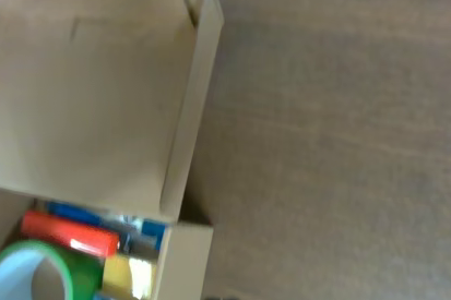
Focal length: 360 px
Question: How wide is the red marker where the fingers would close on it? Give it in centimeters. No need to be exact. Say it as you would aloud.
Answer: Two centimetres

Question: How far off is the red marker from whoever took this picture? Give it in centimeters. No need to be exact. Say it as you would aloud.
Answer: Twenty-nine centimetres

